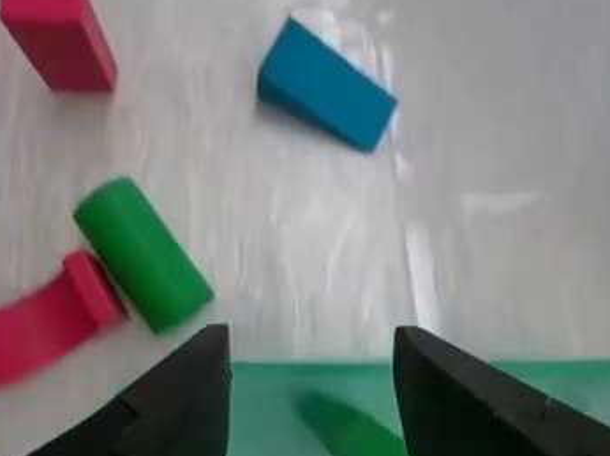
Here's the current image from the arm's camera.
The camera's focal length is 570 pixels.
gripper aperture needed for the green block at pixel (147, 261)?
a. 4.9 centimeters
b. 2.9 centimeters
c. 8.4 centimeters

b

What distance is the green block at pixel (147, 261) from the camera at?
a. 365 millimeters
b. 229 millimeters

b

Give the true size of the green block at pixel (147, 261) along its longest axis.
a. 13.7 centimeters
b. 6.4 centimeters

b

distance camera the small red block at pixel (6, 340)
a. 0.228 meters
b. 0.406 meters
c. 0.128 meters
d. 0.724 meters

a

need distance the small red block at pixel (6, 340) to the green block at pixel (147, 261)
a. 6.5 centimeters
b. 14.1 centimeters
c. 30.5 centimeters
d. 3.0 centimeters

a

